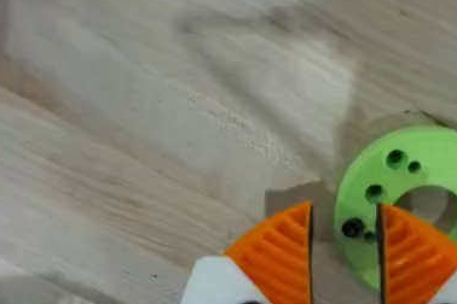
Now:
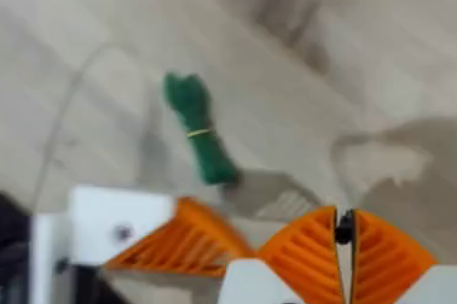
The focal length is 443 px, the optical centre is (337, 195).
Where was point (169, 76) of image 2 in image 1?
out of view
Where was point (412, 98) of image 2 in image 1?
[211, 125]
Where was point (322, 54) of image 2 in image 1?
[45, 80]
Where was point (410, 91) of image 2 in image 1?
[204, 114]
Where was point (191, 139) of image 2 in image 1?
out of view
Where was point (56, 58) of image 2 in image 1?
out of view
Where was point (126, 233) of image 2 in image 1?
out of view
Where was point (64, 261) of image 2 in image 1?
out of view
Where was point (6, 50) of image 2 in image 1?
out of view
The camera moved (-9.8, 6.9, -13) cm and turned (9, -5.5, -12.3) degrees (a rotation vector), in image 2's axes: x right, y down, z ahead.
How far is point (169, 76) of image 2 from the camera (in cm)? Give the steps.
In image 1: out of view, so can't triangulate
Estimated depth: about 36.3 cm
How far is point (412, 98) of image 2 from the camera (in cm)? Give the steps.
In image 1: (211, 125)
Lens distortion: small
Without the rotation = (211, 125) rotated by (-9, 5.5, 12.3) degrees = (267, 176)
Shift in x = 267 - 412 = -145 px
Pixels from centre = 267 - 337 = -70 px
Depth = (focal length * move right - pixels from centre * move ahead) / shift = (443 * (-9.8) - (-70) * (-13)) / (-145) = (-4341.4 - 910) / (-145) = -5251.4 / (-145) = 36.2 cm
